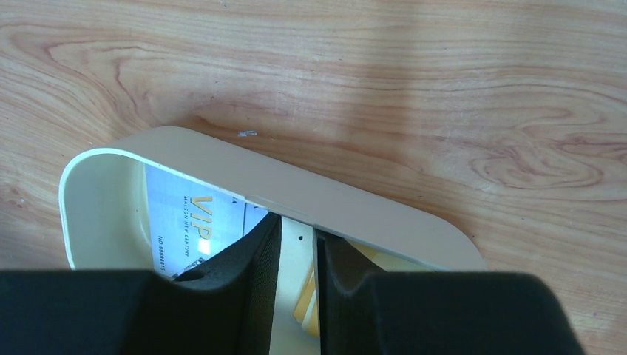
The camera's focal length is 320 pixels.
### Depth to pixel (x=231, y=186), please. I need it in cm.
11.2

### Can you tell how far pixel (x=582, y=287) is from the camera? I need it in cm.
13.9

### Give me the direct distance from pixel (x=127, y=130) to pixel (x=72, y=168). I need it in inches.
1.8

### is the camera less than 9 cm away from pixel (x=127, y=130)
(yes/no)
No

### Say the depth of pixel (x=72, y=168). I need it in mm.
126

